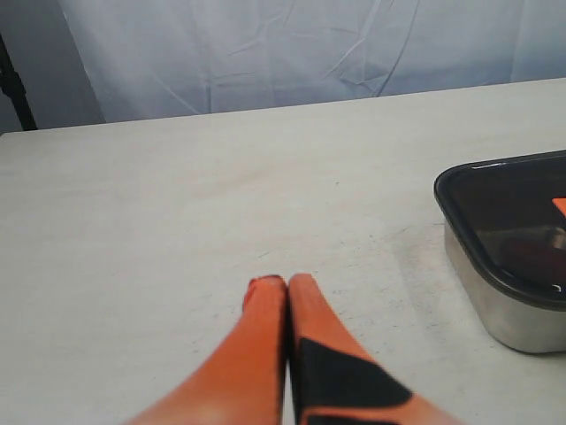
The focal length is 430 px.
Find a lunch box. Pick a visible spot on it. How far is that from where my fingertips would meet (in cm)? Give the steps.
Where the fingertips would meet: pixel (288, 308), depth ≈ 12.0 cm
Lunch box: pixel (495, 301), depth ≈ 29.4 cm
Forward = object depth − fingertip depth = 29.4 − 12.0 = 17.4 cm
Right of the fingertips ≈ 14.1 cm
Down from the fingertips ≈ 4.1 cm
Straight-line distance = √(forward² + right² + down²) = √(17.4² + 14.1² + 4.1²) = 22.8 cm
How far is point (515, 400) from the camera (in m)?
0.270
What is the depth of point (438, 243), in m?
0.396
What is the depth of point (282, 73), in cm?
72.5
